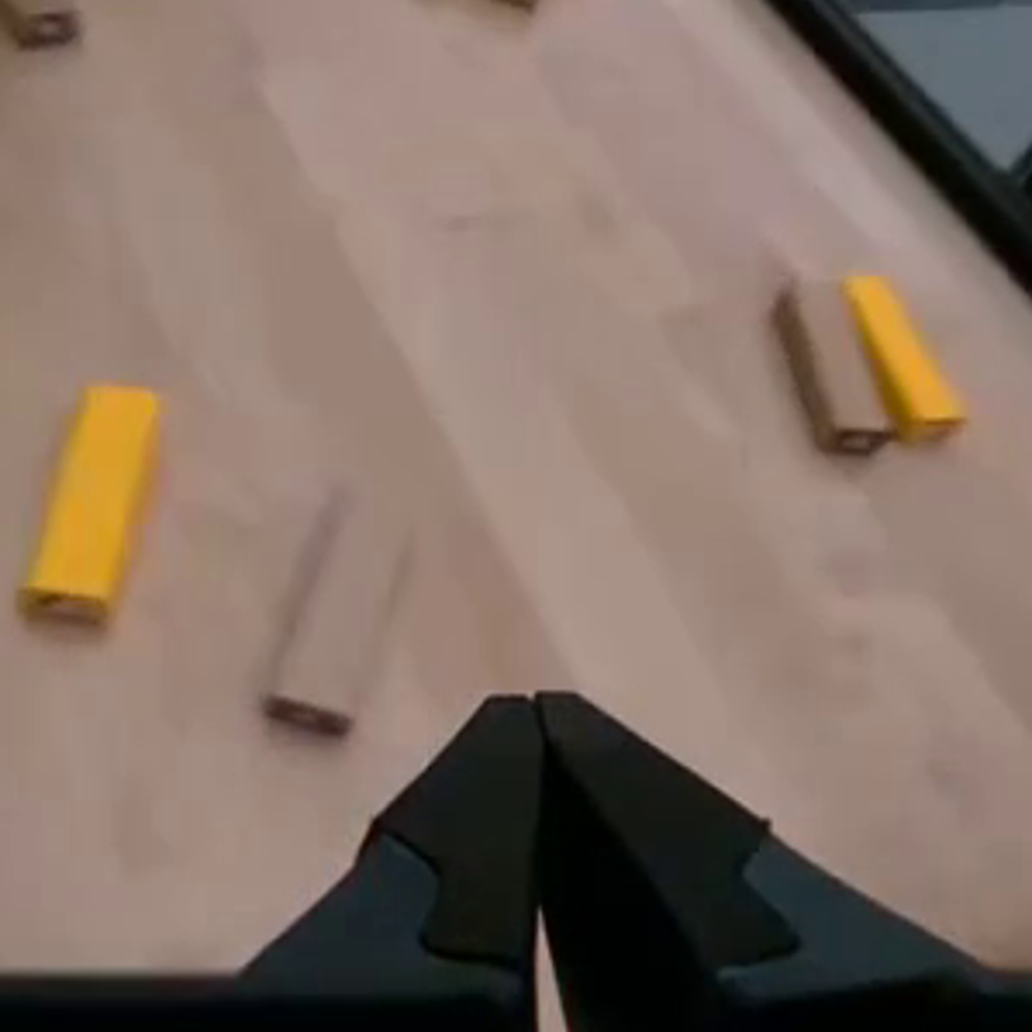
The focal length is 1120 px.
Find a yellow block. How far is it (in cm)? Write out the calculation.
Position in the image: (101, 484)
Opposite edges: (51, 489), (137, 515)
Size in pixels = √((137 - 51)² + (515 - 489)²) = 90 px
True size ≈ 2.5 cm
Depth = focal length · true size / size in pixels = 1120 · 2.5 / 90 = 31.1 cm
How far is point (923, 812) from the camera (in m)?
0.336
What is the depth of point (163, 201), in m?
0.406
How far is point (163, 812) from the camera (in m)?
0.285
